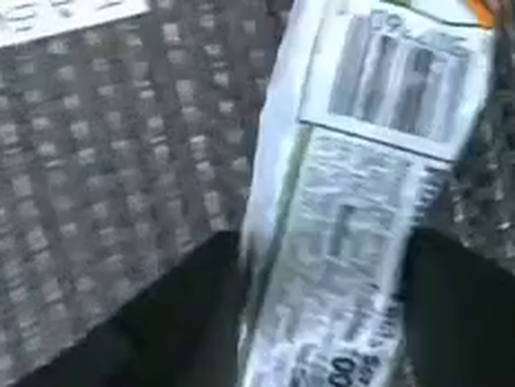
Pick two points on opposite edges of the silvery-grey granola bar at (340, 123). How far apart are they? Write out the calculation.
Real span ~ 2.6 cm
Opposite edges: (268, 98), (452, 163)
Span in the image = sqrt((452 - 268)**2 + (163 - 98)**2) = 195 px
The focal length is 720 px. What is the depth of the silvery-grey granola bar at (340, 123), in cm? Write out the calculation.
Distance from the camera = focal length * real span / span in the image = 720 * 2.6 / 195 = 9.6 cm
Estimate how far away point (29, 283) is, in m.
0.138
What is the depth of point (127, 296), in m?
0.136
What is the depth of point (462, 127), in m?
0.095
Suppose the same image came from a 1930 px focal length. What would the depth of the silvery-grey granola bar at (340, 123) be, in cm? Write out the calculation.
Distance from the camera = focal length * real span / span in the image = 1930 * 2.6 / 195 = 25.7 cm
